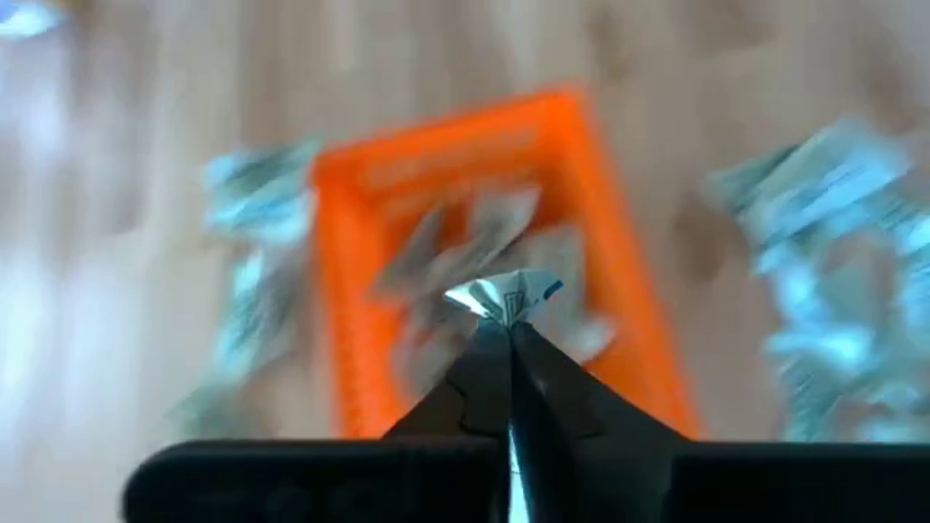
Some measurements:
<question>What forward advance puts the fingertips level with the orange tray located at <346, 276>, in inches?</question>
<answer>3.1 inches</answer>
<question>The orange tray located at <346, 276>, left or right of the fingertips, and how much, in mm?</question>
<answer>59 millimetres to the left</answer>
